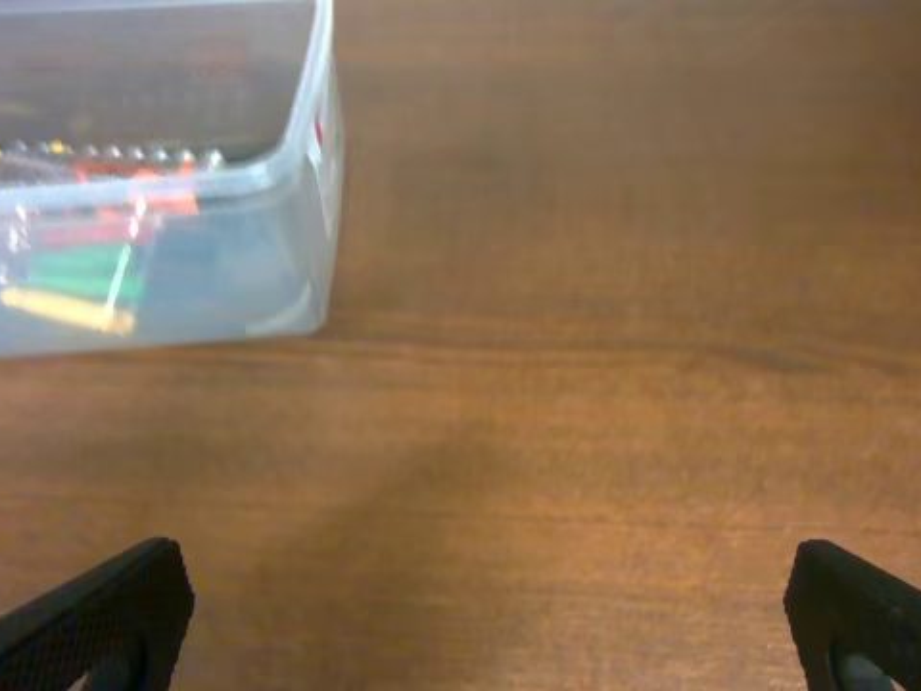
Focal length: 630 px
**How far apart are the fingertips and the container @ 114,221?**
0.205 m

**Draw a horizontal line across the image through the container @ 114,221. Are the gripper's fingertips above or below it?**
below

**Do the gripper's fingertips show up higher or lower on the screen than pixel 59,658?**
higher

